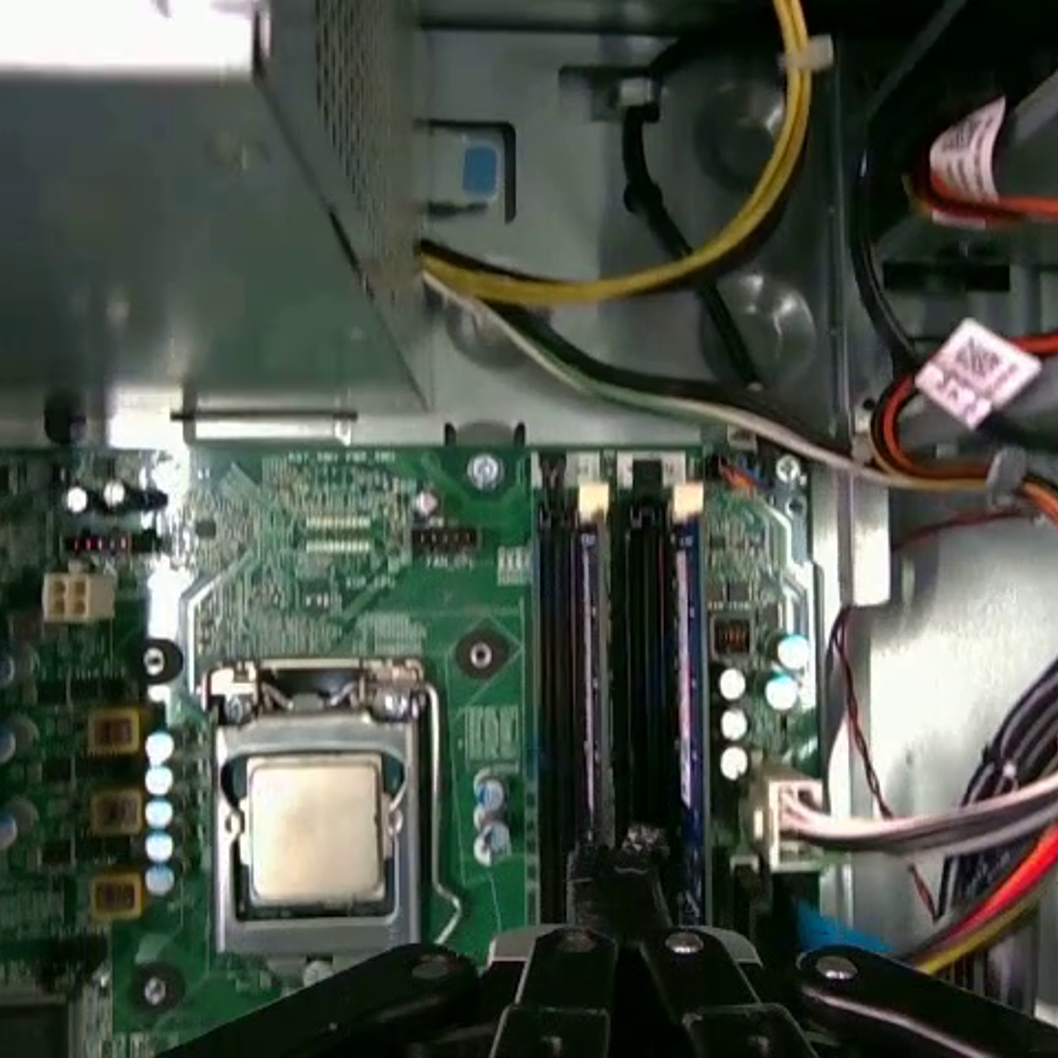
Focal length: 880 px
Question: pos of the processor socket relative to cam, x right, y down, z forward, in cm
Answer: (-5.5, 6.4, 19.6)

